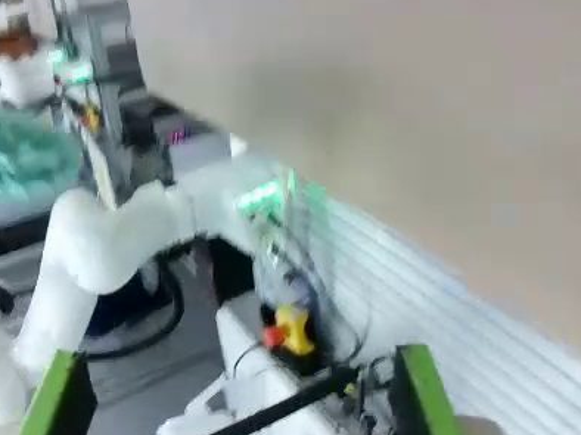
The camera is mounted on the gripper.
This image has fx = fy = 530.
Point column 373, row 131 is 0 millimetres above the table.
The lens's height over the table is 275 millimetres.
